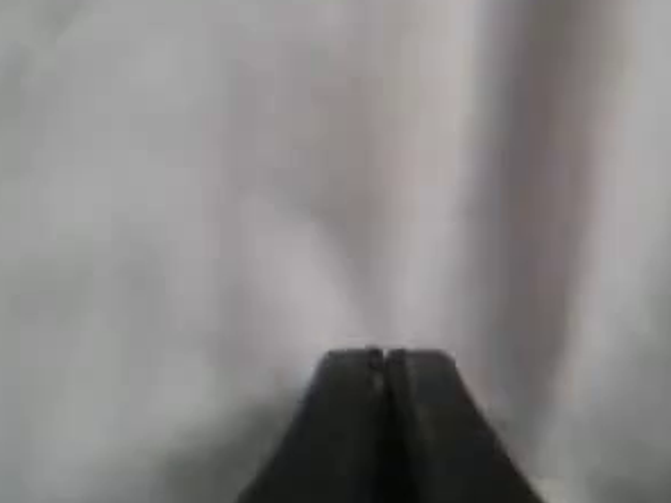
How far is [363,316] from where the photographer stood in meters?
0.138

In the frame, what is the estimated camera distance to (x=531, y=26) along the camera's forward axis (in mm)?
142

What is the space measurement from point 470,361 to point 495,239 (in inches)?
0.60

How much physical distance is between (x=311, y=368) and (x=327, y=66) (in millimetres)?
38

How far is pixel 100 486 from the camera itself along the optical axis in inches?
5.35

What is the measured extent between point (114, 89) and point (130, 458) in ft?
0.149

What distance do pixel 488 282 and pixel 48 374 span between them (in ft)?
0.178

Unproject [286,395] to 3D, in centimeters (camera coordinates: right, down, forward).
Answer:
(-0.6, 1.7, 13.7)

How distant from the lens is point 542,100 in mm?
140

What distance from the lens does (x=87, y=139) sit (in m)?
0.141

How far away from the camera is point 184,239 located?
0.140 metres

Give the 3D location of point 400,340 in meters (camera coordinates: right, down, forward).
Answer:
(0.008, 0.011, 0.137)

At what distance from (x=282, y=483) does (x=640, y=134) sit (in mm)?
72

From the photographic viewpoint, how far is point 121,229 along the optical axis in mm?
140

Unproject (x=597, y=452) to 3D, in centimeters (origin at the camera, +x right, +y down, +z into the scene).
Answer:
(3.1, 2.3, 13.4)

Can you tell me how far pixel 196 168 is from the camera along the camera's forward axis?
14.1cm

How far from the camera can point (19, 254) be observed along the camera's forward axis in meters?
0.140

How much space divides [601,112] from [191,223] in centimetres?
5.3
